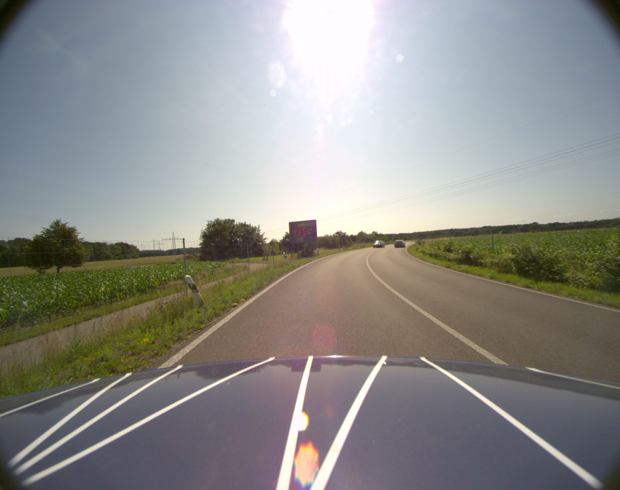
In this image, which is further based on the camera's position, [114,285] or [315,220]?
[315,220]

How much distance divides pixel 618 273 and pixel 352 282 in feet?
24.7

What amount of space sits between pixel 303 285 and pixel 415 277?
5340mm

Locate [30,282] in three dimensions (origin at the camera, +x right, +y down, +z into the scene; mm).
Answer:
(-20487, 2572, 15914)

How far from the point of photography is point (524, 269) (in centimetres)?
884

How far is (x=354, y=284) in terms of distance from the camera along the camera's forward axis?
8780 millimetres

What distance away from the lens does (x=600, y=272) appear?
6.46 m

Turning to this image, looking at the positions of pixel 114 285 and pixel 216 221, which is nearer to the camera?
pixel 114 285

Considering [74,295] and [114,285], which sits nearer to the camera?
[74,295]

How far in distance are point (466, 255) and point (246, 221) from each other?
154 feet

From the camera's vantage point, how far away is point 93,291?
10680mm

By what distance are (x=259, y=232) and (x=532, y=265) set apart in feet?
163

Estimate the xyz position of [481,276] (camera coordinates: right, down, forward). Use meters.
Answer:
(7.83, 1.32, 10.01)

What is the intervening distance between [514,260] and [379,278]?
543cm

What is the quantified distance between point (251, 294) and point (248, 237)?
42817mm

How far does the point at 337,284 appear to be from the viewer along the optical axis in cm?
898

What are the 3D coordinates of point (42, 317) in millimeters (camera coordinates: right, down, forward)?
(-9336, 2441, 7557)

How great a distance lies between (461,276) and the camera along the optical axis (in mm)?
10422

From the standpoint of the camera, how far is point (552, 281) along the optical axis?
25.8ft

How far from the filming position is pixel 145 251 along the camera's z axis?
4928 millimetres

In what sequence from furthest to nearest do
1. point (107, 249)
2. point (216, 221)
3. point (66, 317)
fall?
point (216, 221), point (66, 317), point (107, 249)

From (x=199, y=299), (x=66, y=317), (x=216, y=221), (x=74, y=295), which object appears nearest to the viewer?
(x=199, y=299)

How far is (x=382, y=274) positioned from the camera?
1133 centimetres
